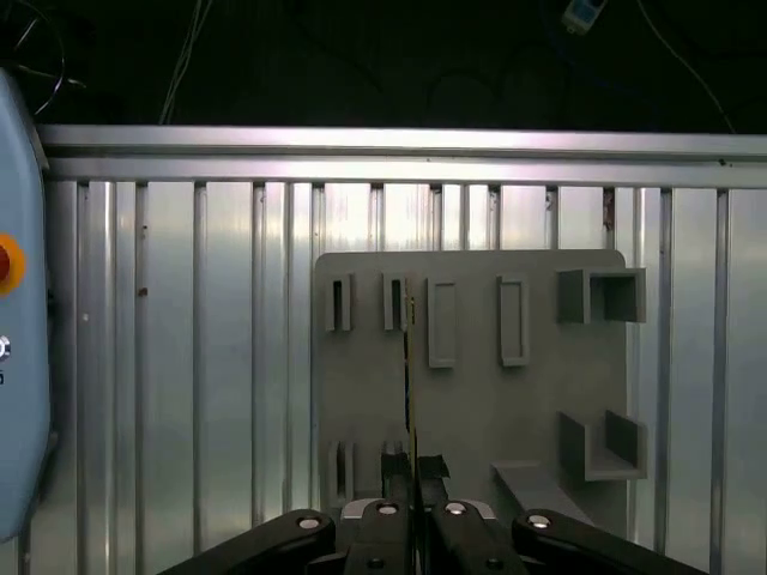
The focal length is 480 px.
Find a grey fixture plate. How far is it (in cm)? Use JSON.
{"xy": [478, 395], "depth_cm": 31.6}
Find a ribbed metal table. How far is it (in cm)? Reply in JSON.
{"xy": [180, 359], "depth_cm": 32.2}
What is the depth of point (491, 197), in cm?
32.8
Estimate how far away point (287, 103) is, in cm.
115.4
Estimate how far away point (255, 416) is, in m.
0.323
